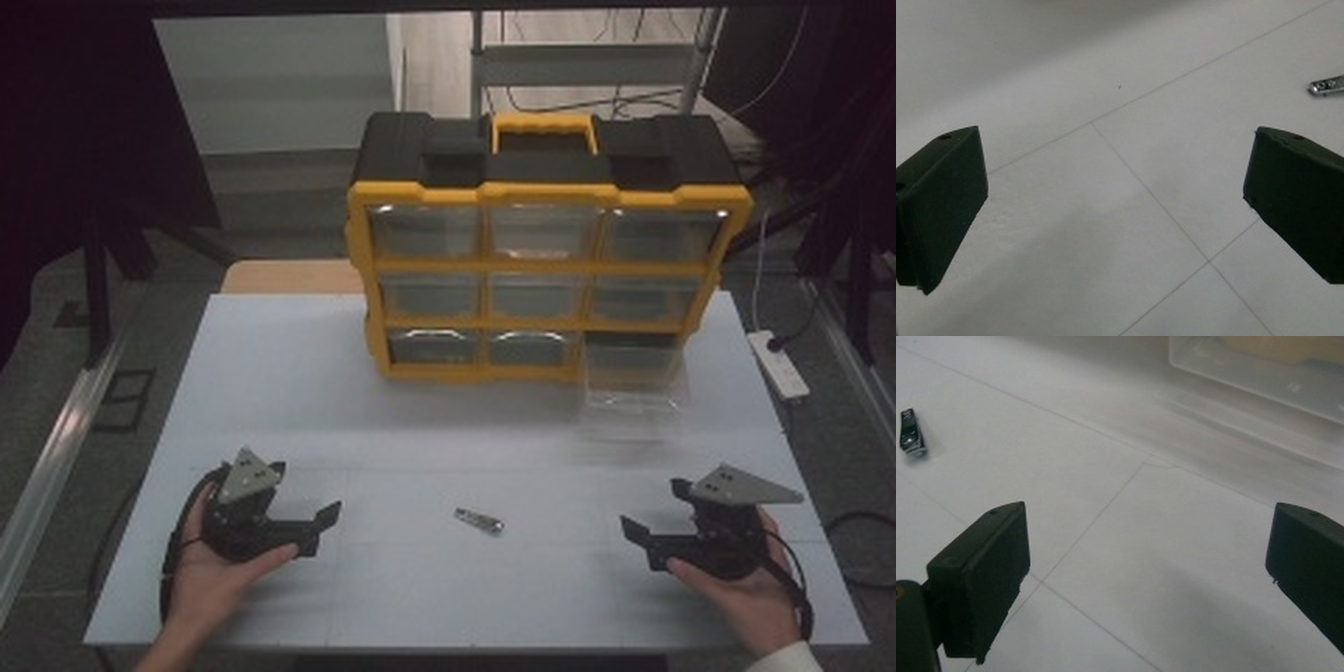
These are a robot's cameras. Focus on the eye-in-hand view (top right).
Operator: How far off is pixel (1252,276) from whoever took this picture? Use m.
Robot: 0.136 metres
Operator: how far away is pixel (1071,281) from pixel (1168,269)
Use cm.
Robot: 4.1 centimetres
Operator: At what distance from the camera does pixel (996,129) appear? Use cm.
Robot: 15.8 centimetres
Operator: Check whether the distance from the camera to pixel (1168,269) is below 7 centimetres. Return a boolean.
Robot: false
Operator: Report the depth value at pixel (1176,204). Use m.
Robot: 0.149 metres
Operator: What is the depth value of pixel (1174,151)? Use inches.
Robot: 6.5 inches
